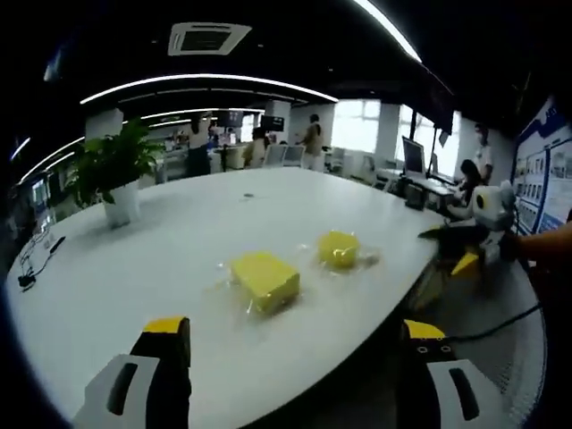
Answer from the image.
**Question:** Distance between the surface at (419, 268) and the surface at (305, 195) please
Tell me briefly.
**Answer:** They're about 51.0 centimeters apart.

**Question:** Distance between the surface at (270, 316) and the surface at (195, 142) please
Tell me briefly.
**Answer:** They're about 272.8 centimeters apart.

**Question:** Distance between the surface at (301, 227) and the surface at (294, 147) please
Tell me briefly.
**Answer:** They're about 288.0 centimeters apart.

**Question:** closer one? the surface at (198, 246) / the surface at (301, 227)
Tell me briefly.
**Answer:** The surface at (198, 246), by the look of it.

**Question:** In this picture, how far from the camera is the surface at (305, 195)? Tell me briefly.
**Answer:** Depth: 73.7 centimeters.

